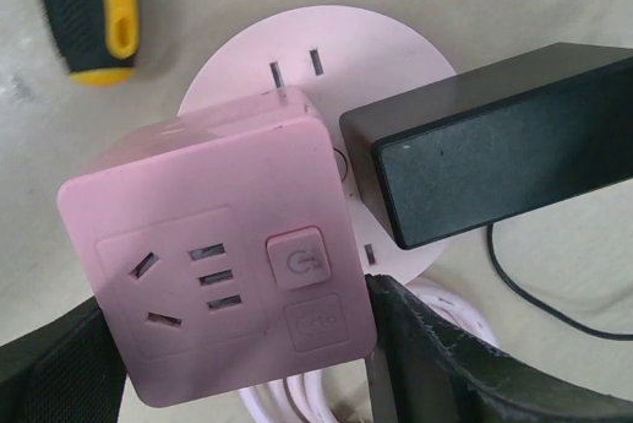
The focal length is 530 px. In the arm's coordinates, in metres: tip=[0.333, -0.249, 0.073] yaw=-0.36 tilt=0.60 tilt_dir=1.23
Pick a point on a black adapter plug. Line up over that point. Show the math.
Black adapter plug: at (511, 144)
Where the gripper would land: (256, 283)
Offset right in the picture ≈ 0.061 m
Offset up in the picture ≈ 0.041 m
Picture right, in the arm's axes = (cos(yaw), sin(yaw)) = (cos(-0.36), sin(-0.36)) = (0.936, -0.352)
Picture up, in the arm's axes = (-sin(yaw), cos(yaw)) = (0.352, 0.936)
Move = offset right × picture right + offset up × picture up = 0.061 × (0.936, -0.352) + 0.041 × (0.352, 0.936) = (0.072, 0.017) m
Target = tip + move = (0.333, -0.249) + (0.072, 0.017) = (0.405, -0.232) m
Distance to move = √(0.072² + 0.017²) = 0.074 m
Lined up before the move (within 0.02 m)? 0.074 ≥ 0.02, so no
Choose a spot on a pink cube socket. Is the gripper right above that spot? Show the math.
Pink cube socket: at (217, 242)
Where the gripper would land: (256, 283)
Offset right in the picture ≈ -0.007 m
Offset up in the picture ≈ 0.023 m
Picture right, in the arm's axes = (cos(yaw), sin(yaw)) = (cos(-0.36), sin(-0.36)) = (0.936, -0.352)
Picture up, in the arm's axes = (-sin(yaw), cos(yaw)) = (0.352, 0.936)
Move = offset right × picture right + offset up × picture up = -0.007 × (0.936, -0.352) + 0.023 × (0.352, 0.936) = (0.002, 0.024) m
Target = tip + move = (0.333, -0.249) + (0.002, 0.024) = (0.335, -0.225) m
Distance to move = √(0.002² + 0.024²) = 0.024 m
Lined up (within 0.02 m)? 0.024 ≥ 0.02, so no
